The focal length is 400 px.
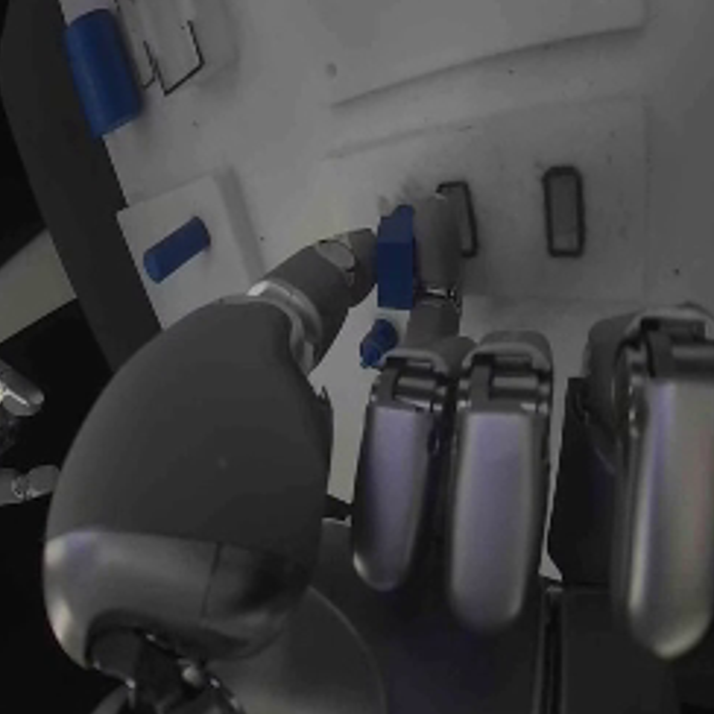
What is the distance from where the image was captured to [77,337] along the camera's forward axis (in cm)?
117.7

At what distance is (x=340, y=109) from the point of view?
0.141 m

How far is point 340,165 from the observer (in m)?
0.145

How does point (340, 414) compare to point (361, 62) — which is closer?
point (361, 62)

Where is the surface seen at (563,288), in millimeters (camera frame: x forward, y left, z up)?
(122, -69, 17)

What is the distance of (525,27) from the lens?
88 mm

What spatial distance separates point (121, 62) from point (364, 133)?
16.4 centimetres

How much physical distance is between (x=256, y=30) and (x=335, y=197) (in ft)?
0.225

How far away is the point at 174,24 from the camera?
14.0 cm

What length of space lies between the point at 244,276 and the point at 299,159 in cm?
6.8

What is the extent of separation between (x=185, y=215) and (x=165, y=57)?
78 mm

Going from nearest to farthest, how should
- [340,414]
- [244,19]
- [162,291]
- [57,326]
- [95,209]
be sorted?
[244,19] → [340,414] → [162,291] → [95,209] → [57,326]

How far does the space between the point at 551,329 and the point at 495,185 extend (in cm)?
5.1

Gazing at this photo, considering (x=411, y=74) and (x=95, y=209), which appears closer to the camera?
(x=411, y=74)

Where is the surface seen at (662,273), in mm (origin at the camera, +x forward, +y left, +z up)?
(106, -99, 19)

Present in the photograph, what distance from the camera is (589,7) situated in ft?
0.249

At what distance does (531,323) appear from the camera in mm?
144

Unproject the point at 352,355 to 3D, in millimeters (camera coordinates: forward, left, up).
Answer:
(213, 2, 1)

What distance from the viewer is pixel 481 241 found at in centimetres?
13.1

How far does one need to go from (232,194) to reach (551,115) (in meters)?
0.156

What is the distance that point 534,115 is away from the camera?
10.0 cm

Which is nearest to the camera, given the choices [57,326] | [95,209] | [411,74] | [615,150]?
[615,150]

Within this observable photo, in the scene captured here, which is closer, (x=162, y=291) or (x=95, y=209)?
(x=162, y=291)
